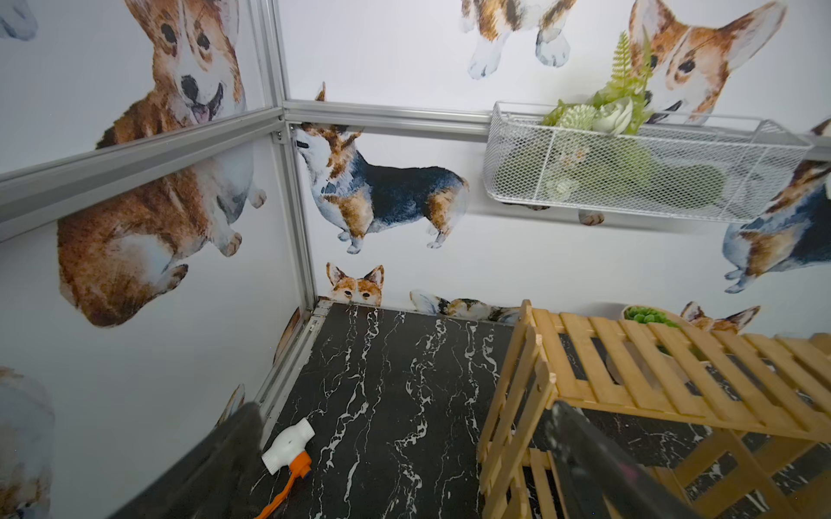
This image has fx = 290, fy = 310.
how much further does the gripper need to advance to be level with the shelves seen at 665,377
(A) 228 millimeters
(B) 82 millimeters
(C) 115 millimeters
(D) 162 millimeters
C
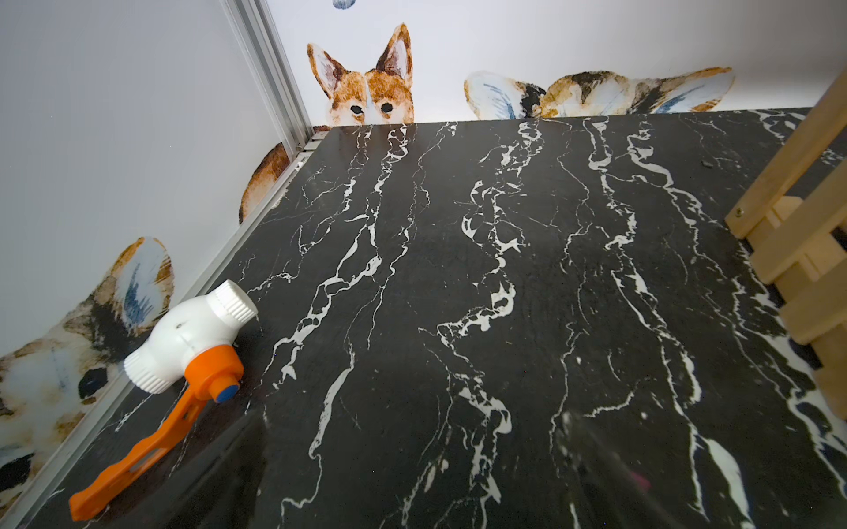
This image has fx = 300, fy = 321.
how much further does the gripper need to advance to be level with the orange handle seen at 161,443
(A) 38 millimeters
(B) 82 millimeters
A
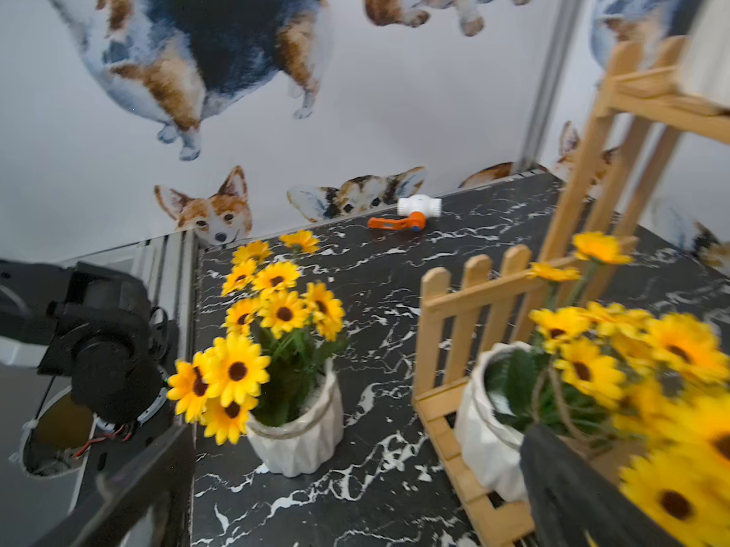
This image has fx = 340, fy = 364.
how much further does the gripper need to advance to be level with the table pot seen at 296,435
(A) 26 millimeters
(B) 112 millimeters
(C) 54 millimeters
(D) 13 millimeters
B
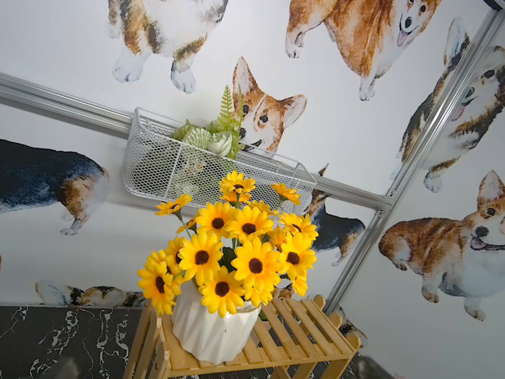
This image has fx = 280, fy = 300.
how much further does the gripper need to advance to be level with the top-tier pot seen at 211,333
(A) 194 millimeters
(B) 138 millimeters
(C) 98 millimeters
B
